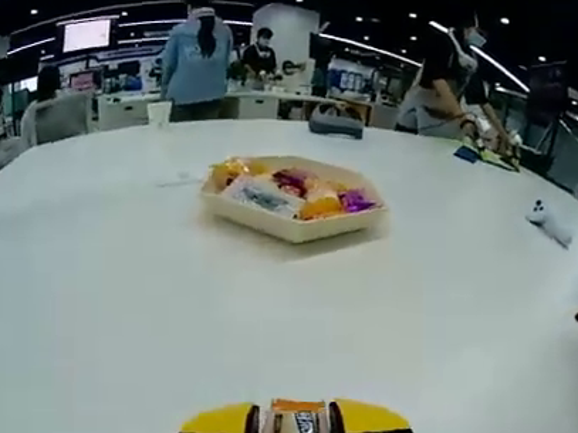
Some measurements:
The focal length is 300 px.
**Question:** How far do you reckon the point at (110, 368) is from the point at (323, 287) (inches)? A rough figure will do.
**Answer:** 7 in

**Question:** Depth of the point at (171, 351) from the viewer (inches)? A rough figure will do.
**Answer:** 6 in

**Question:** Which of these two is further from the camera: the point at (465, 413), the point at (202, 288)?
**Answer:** the point at (202, 288)

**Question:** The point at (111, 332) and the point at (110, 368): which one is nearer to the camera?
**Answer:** the point at (110, 368)

